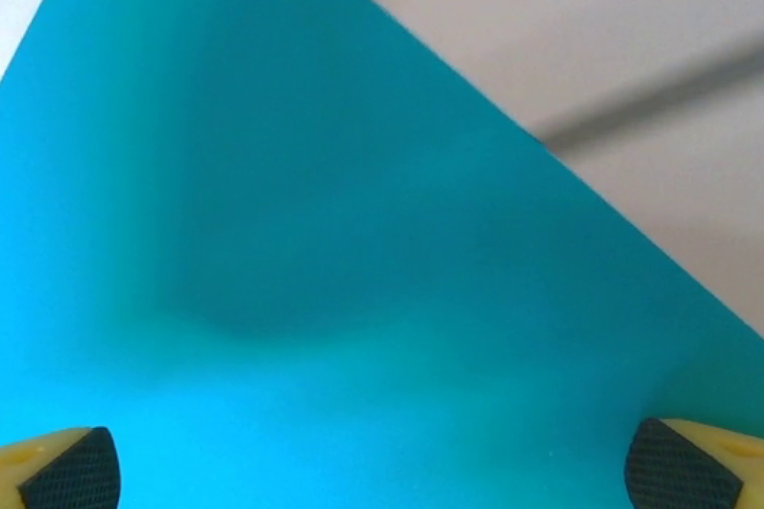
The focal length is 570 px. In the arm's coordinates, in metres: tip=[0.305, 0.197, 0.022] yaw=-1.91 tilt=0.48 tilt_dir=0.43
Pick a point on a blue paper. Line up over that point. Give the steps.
Blue paper: pixel (334, 253)
Going straight down, the gripper lands at: (399, 418)
Error right in the image ~ -0.011 m
Error up in the image ~ 0.031 m
Image right, in the arm's axes = (cos(yaw), sin(yaw)) = (cos(-1.91), sin(-1.91)) = (-0.333, -0.943)
Image up, in the arm's axes = (-sin(yaw), cos(yaw)) = (0.943, -0.333)
Move = error right * image right + error up * image up = -0.011 * (-0.333, -0.943) + 0.031 * (0.943, -0.333) = (0.033, 0.000) m
Goal = tip + move = (0.305, 0.197) + (0.033, 0.000) = (0.338, 0.197) m
Length of the move = sqrt(0.033**2 + 0.000**2) = 0.033 m
Lined up to begin with (within 0.02 m)? 0.033 >= 0.02, so no
